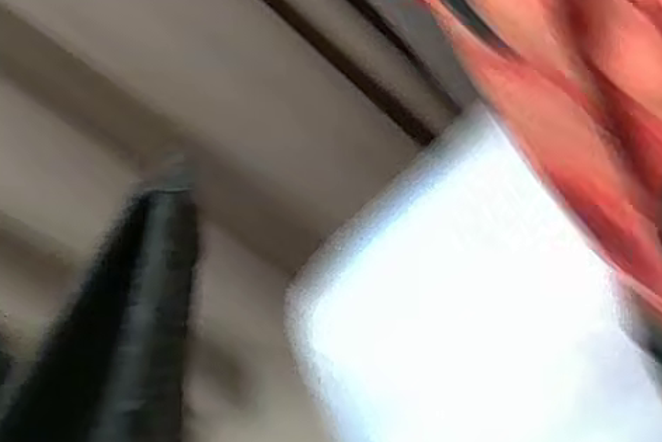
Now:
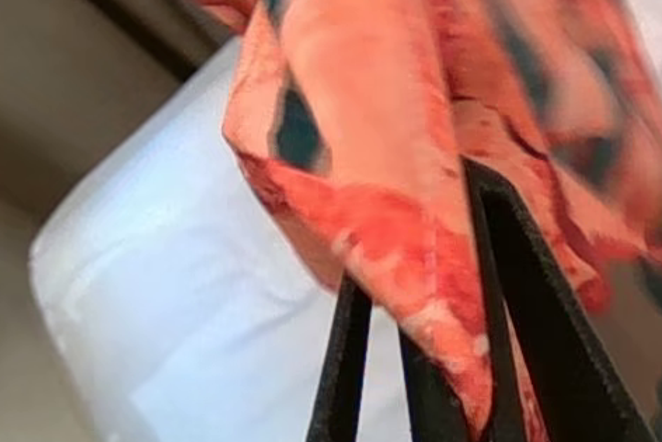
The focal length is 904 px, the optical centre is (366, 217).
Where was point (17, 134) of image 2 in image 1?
[282, 194]
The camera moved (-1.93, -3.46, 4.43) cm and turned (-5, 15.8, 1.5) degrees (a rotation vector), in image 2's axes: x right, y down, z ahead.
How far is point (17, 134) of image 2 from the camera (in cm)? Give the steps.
Match in image 1: (282, 194)
Lens distortion: small
With the camera's turn undone = (282, 194) rotated by (5, -15.8, -1.5) degrees = (14, 116)
Disparity in y = 116 - 134 = -18 px
Pixels from centre = 116 - 217 = -101 px
Depth = (focal length · move down - pixels from centre · move ahead) / disparity = (904 · (-3.46) - (-101) · 4.43) / (-18) = (-3127.84 - (-447.43)) / (-18) = -2680.41 / (-18) = 148.9 cm
